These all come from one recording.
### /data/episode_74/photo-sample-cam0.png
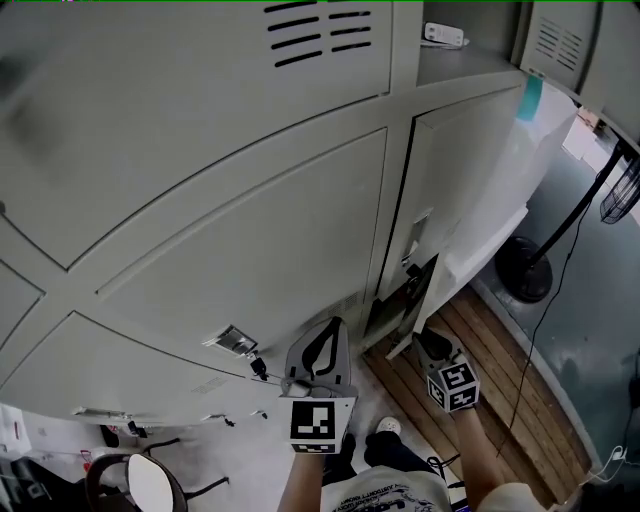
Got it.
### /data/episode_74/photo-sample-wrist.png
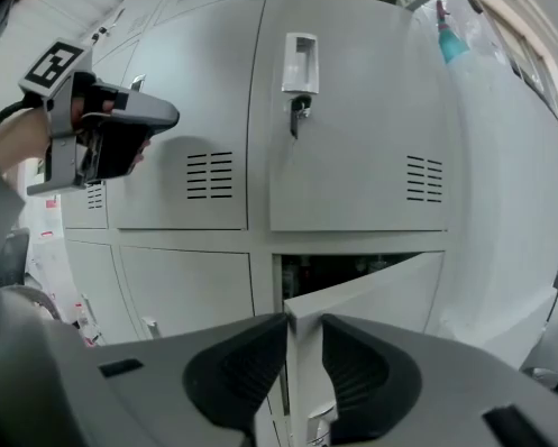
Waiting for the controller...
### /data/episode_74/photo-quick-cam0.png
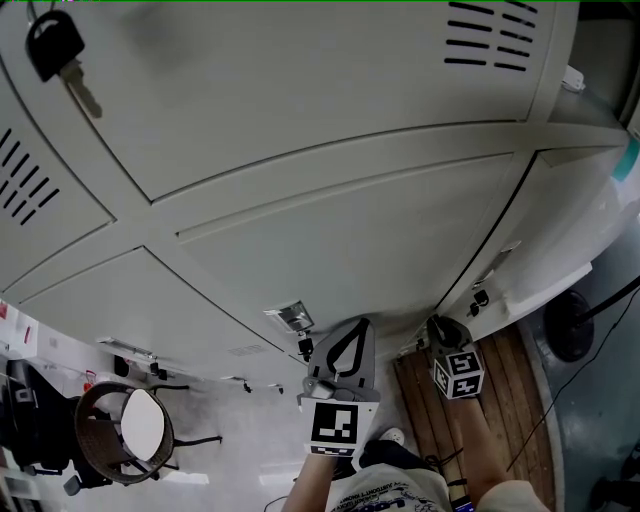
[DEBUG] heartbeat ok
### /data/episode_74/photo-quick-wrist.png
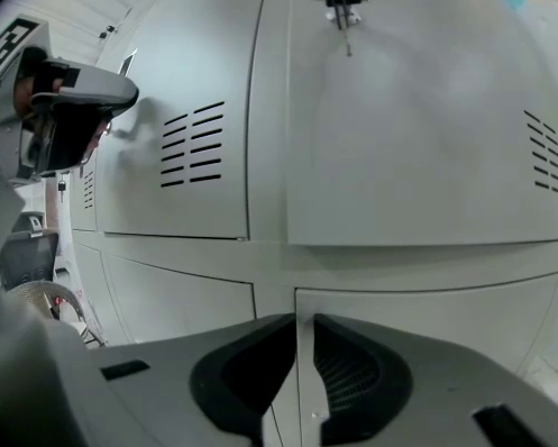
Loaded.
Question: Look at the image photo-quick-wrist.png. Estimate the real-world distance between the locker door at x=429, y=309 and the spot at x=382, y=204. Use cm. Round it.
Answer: 8 centimetres

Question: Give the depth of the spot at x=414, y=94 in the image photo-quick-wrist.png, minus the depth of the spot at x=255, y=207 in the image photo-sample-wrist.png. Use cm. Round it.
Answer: -15 centimetres

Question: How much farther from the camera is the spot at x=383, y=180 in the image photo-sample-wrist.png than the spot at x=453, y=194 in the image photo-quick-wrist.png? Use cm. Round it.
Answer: 12 centimetres

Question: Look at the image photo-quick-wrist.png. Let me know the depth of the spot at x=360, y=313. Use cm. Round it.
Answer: 9 centimetres

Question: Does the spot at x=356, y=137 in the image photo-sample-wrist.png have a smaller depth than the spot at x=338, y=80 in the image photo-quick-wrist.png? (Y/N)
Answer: N

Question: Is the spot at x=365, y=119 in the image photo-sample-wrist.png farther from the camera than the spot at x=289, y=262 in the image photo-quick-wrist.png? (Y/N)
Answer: Y

